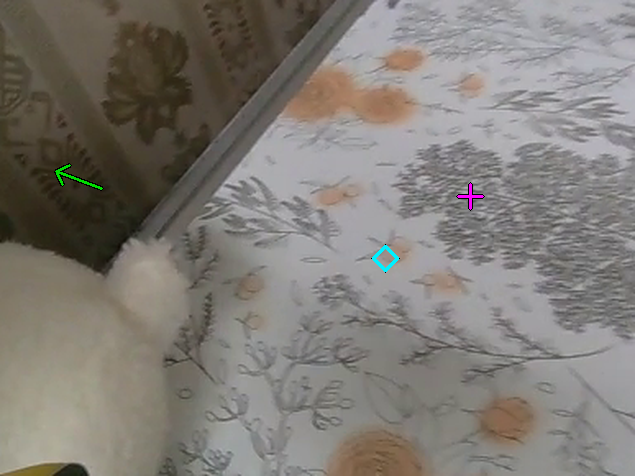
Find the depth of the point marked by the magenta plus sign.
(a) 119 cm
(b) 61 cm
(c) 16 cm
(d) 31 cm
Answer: (d) 31 cm
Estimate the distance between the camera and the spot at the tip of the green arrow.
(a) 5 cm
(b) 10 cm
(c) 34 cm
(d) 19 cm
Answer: (c) 34 cm
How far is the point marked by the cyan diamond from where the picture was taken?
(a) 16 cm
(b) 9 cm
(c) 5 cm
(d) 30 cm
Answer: (d) 30 cm
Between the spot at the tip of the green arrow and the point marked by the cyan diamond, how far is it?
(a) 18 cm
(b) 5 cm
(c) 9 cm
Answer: (a) 18 cm
